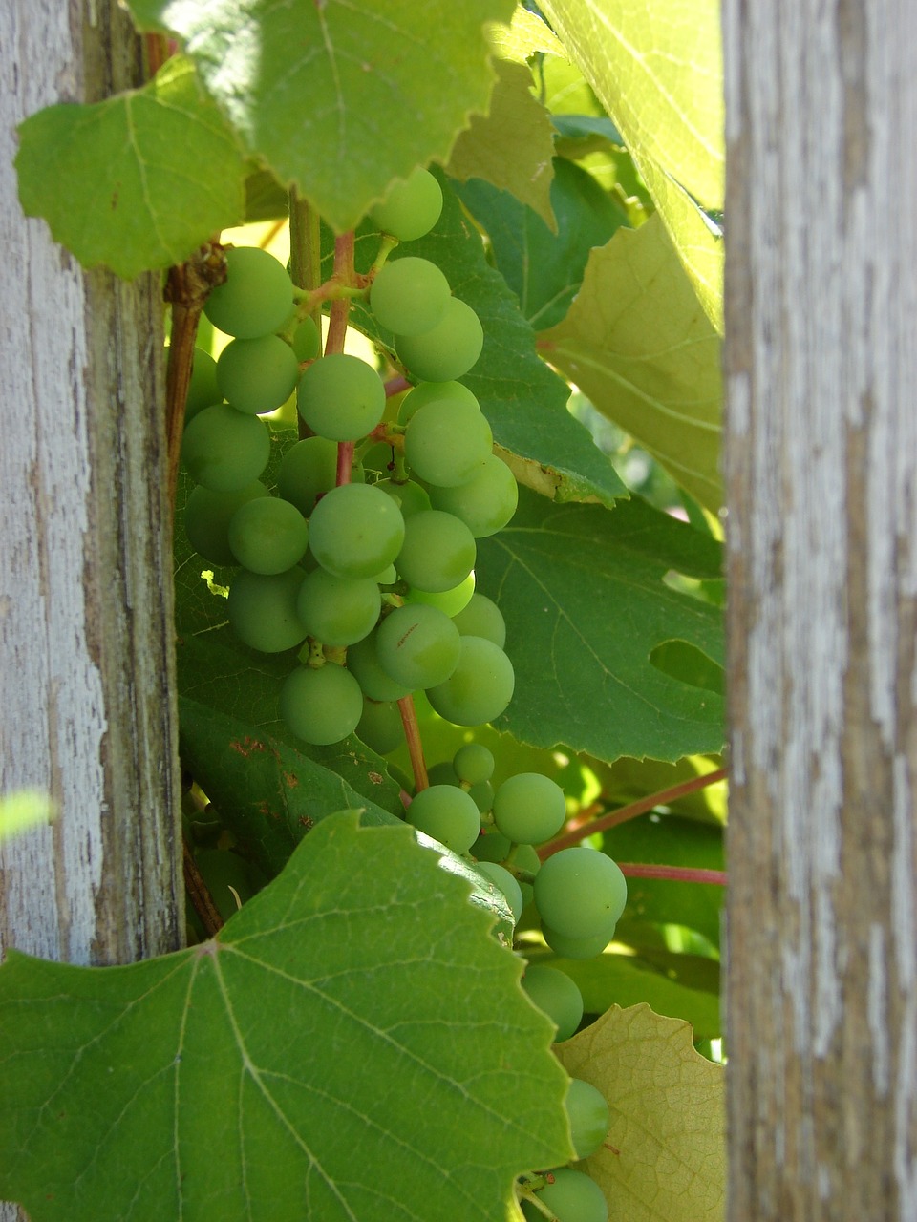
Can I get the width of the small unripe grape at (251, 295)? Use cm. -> That'd be about 1.2 cm.
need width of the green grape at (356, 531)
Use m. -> Approximately 0.014 m.
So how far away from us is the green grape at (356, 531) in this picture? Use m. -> That's 0.245 m.
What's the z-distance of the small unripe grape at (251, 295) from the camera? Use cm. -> The depth is 24.4 cm.
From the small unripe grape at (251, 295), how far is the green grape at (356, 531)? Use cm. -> Around 3.6 cm.
